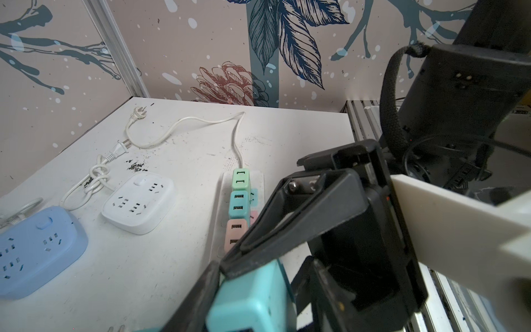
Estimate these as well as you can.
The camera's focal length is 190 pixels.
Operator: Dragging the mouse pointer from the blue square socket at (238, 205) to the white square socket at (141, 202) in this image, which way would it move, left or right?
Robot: Left
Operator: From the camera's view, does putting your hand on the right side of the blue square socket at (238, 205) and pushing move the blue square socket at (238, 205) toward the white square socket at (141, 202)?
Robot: Yes
